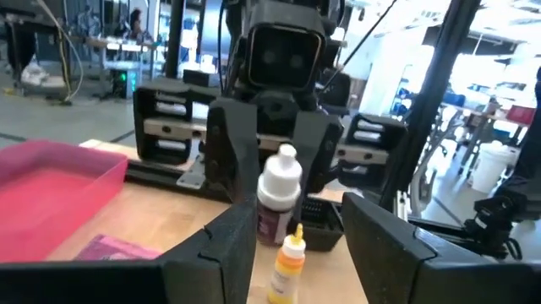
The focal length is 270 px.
Operator: Is the gripper's aim within 0.02 meters of the white cap near (279, 186)?
A: No B: Yes
Robot: B
Operator: Is the white cap near (279, 186) at a smaller or larger distance from the camera than the yellow bottle? Pick closer or farther.
A: farther B: closer
Robot: B
Operator: Up or down: where is the yellow bottle in the image relative to the white cap near (279, 186)?
A: up B: down
Robot: B
